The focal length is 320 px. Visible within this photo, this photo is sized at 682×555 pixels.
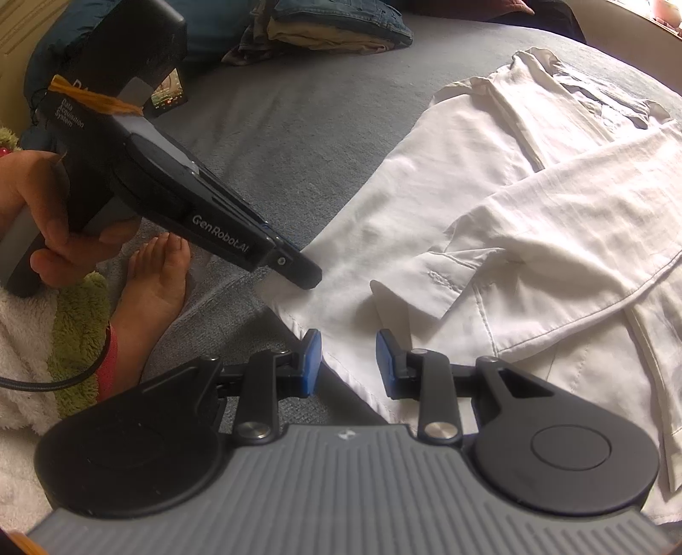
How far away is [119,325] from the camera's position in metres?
0.218

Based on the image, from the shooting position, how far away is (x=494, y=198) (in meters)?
0.210

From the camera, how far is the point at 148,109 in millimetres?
507

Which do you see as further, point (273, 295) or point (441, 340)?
point (273, 295)

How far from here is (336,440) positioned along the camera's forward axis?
2.20 inches

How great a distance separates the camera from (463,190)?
228 mm

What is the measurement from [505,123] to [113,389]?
0.435 metres

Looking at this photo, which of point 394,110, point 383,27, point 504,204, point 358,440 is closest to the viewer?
point 358,440

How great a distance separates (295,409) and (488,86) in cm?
37.1

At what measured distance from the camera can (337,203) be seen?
25.3cm

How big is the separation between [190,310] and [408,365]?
0.204 m

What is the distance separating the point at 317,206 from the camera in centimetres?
25.6

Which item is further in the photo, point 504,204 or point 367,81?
point 367,81

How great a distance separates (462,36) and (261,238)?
0.638 meters

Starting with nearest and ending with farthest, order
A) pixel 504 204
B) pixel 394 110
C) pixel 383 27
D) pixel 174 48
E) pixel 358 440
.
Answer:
pixel 358 440 → pixel 174 48 → pixel 504 204 → pixel 394 110 → pixel 383 27

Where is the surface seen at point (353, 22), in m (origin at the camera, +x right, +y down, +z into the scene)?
(0.012, -0.437, 0.444)

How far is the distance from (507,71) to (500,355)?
42.0cm

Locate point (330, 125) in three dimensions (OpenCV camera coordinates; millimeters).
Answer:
(-18, -154, 321)

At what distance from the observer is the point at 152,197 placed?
0.360 feet

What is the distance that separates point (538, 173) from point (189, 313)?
307mm

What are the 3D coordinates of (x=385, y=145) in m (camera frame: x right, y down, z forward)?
(0.036, -0.116, 0.284)

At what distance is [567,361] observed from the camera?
14.5 centimetres

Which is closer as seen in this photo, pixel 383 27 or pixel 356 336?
pixel 356 336
